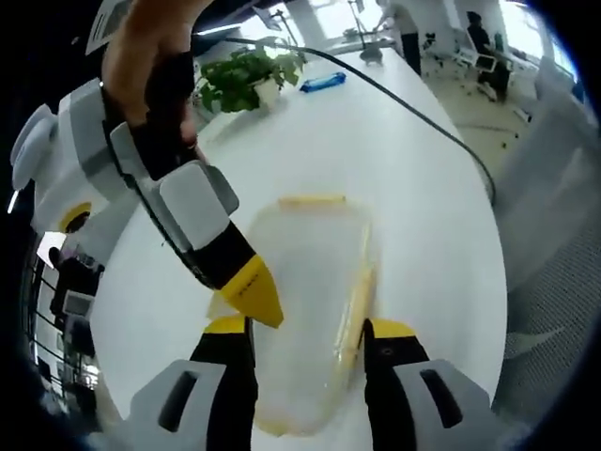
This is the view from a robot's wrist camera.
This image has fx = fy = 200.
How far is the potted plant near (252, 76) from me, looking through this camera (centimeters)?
Approximately 49.7 cm.
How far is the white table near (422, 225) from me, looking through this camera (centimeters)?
Approximately 19.4 cm.
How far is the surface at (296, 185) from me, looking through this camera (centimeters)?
Approximately 31.0 cm.
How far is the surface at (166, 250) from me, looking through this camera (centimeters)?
Approximately 35.9 cm.
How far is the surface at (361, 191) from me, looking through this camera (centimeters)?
Approximately 25.5 cm.
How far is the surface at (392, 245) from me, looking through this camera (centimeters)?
Approximately 19.6 cm.
